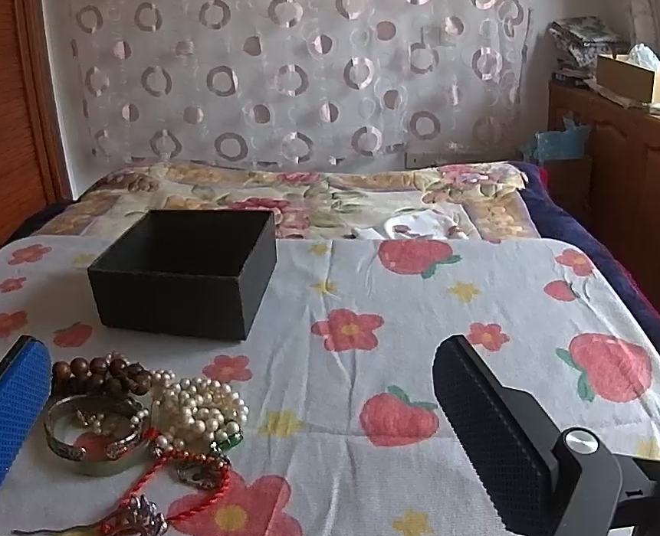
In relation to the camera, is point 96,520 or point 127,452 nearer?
point 96,520

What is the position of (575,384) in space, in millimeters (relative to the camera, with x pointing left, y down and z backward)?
(-176, 86, -296)

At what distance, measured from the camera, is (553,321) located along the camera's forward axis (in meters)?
0.36

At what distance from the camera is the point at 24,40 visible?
1.05 meters

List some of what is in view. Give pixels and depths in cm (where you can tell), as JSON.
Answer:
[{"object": "wooden beads", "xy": [95, 375], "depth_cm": 26.8}, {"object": "pearls", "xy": [202, 410], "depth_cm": 26.9}, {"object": "black box", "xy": [187, 272]}, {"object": "bangle", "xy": [95, 433]}, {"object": "red cord", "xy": [168, 482]}, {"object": "sheet", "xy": [398, 498], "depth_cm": 23.3}]

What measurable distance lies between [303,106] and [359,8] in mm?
527

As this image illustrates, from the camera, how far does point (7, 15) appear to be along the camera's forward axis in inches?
37.67

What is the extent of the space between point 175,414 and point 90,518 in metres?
0.08

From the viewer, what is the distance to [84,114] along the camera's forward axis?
206.7 centimetres

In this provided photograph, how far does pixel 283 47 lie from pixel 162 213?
1.78m

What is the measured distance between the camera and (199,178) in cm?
145.8

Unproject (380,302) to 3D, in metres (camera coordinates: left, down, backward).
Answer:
(-0.043, 0.029, -0.400)

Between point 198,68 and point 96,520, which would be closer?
point 96,520

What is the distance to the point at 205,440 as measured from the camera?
0.26m

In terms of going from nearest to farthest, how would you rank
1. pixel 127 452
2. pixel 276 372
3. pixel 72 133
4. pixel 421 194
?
pixel 127 452, pixel 276 372, pixel 421 194, pixel 72 133

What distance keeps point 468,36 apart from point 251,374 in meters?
2.06

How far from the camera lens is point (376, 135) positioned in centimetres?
216.0

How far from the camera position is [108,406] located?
0.892ft
